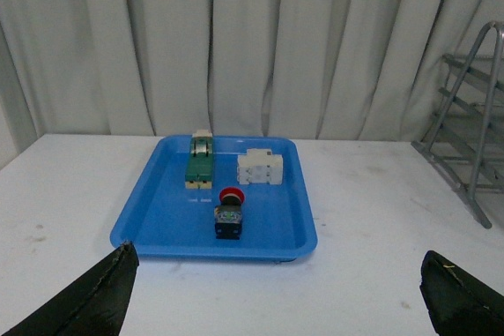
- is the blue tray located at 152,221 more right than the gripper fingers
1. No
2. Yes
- 1
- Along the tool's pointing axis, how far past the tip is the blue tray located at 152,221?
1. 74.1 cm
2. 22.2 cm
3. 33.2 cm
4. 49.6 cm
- 3
